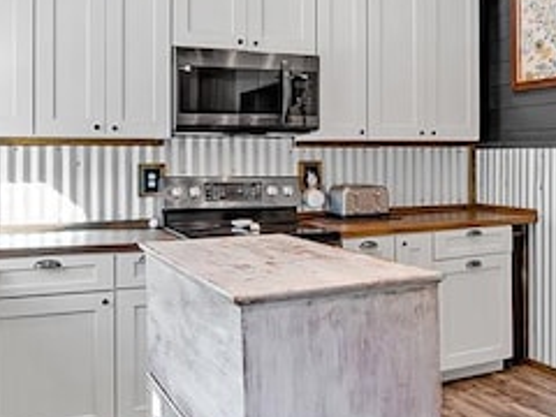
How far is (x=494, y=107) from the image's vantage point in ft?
15.2

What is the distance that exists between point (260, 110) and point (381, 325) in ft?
7.27

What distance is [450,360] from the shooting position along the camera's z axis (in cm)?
410

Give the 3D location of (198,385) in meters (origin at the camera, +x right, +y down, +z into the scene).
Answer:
(-0.19, 0.45, 2.10)

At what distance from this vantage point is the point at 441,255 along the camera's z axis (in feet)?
13.3

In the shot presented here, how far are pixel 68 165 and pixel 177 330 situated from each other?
1906mm

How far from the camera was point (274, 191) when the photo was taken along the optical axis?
4.25 metres

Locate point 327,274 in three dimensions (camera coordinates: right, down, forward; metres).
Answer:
(0.13, 0.16, 1.93)

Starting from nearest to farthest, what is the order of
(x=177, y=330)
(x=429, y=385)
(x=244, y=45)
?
(x=429, y=385) < (x=177, y=330) < (x=244, y=45)

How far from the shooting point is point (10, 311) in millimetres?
3328

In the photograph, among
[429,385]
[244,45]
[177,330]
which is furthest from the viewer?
[244,45]

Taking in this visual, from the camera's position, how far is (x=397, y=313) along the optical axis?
1.86 metres

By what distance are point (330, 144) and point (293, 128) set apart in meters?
0.49

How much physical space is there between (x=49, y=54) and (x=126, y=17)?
1.22 ft

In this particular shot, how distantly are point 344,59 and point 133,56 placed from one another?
1088 millimetres

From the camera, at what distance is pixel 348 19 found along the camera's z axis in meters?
4.15

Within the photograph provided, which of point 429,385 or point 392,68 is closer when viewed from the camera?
point 429,385

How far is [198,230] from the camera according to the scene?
12.1ft

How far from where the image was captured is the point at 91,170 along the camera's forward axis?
3992 mm

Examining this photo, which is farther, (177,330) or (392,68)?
(392,68)

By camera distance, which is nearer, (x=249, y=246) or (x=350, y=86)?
(x=249, y=246)

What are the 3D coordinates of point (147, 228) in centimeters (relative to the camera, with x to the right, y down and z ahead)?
(-60, 9, 395)

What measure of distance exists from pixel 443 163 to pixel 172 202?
1.70 metres
